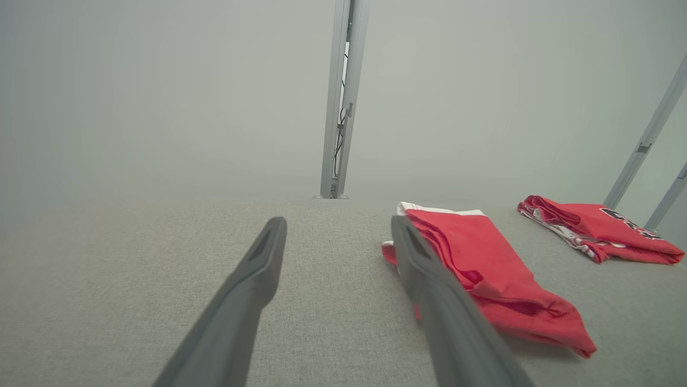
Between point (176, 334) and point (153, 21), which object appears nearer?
point (176, 334)

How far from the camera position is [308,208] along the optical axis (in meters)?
0.426

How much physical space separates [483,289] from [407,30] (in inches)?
24.86

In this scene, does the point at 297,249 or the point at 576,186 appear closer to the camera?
the point at 297,249

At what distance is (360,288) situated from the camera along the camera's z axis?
0.270 metres

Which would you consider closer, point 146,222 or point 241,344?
point 241,344

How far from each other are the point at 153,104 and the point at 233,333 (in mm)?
725

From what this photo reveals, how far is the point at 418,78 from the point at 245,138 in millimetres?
460

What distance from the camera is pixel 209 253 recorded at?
0.971ft

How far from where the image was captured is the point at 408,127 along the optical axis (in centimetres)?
71.7

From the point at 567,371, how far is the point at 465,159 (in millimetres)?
652

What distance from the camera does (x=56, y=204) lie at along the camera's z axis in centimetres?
66.6

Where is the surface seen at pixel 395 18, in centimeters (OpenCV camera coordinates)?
(12.0, -42.6, 59.5)

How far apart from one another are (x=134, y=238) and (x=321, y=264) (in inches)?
8.95

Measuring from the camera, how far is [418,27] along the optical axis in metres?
0.609

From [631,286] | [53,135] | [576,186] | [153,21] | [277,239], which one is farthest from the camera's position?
[576,186]

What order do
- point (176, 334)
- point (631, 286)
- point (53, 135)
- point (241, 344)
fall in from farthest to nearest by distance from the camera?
point (53, 135)
point (631, 286)
point (176, 334)
point (241, 344)

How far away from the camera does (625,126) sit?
2.569ft

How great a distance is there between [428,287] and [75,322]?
0.287 metres

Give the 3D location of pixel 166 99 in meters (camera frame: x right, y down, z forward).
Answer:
(-0.406, -0.242, 0.595)

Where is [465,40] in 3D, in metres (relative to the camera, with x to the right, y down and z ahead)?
(0.296, -0.400, 0.630)

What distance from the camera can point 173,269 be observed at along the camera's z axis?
26.8 cm

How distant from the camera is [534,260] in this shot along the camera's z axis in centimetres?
34.8
